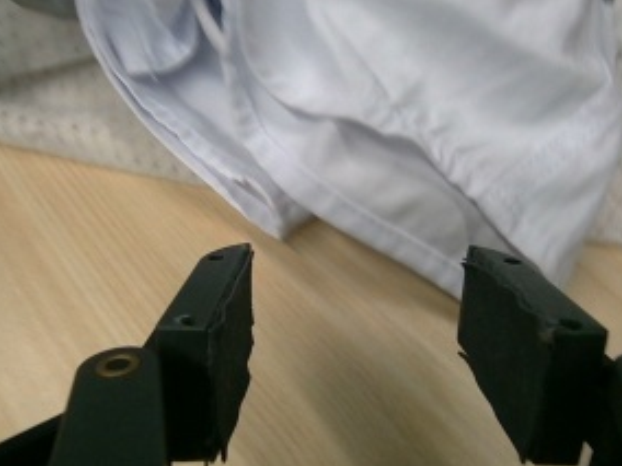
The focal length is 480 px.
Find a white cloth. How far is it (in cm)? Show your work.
Pixel: (417, 103)
Endpoints: (160, 140), (620, 140)
Size in pixels = 620 − 160 = 460 px
Real size ≈ 13.2 cm
Distance = focal length × real size / size in pixels = 480 × 13.2 / 460 = 13.8 cm
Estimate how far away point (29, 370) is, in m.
0.133
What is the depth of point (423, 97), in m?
0.131
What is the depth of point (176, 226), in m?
0.150
